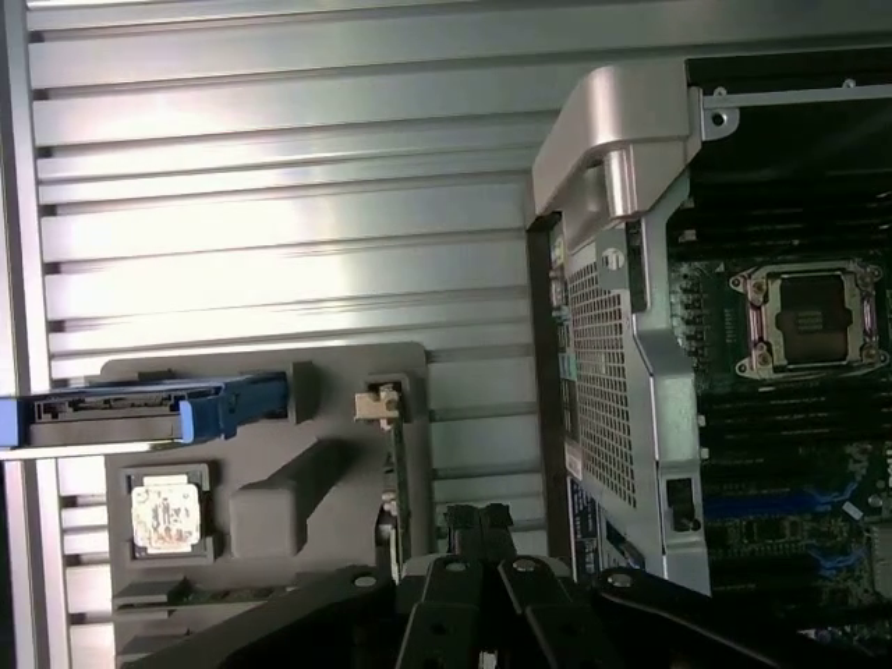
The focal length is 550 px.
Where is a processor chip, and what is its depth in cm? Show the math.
Location: (165, 505)
Endpoints: (164, 475), (168, 552)
Span in pixels = sqrt((168 - 164)^2 + (552 - 475)^2) = 77 px
True span: about 4.9 cm
Distance from the camera = focal length * true span / span in pixels = 550 * 4.9 / 77 = 35.0 cm
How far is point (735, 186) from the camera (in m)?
0.356
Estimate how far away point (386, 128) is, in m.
0.371
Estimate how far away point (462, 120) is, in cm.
37.1
